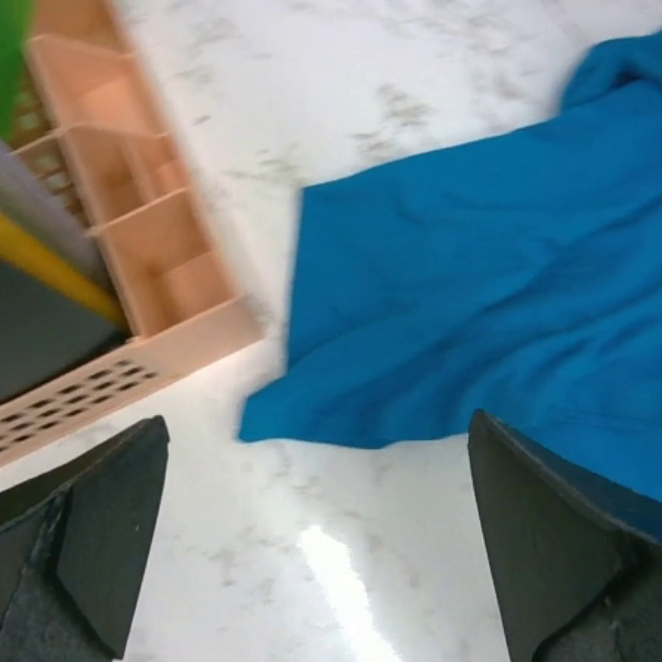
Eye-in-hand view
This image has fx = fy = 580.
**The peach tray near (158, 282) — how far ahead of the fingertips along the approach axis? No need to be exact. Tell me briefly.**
About 243 mm, forward only.

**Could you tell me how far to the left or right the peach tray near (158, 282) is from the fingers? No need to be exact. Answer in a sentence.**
I'd say 121 mm to the left.

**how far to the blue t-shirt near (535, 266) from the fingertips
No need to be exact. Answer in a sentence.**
Distance is 294 mm.

